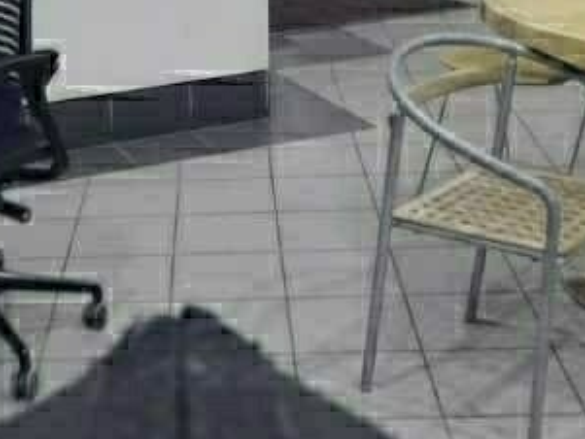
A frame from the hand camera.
Which of pixel (360,191) or pixel (471,399) is the shorter distance from the camera?
Answer:
Pixel (471,399).
Pixel (16,177) or pixel (288,92): which one is nearer the camera?
Answer:
Pixel (16,177).
Could you figure out which of pixel (288,352) and pixel (111,82) is farther away?
Answer:
Pixel (111,82).
Does pixel (298,150) sit beyond the 2 m mark from the camera? (Y/N)
Answer:
Y.
what's the real distance pixel (471,399) to pixel (360,191)
Use m.
Answer:
Approximately 1.09 m.
Can you estimate how far pixel (111,82) is from pixel (16,177) (m)?
Answer:
Approximately 1.34 m.
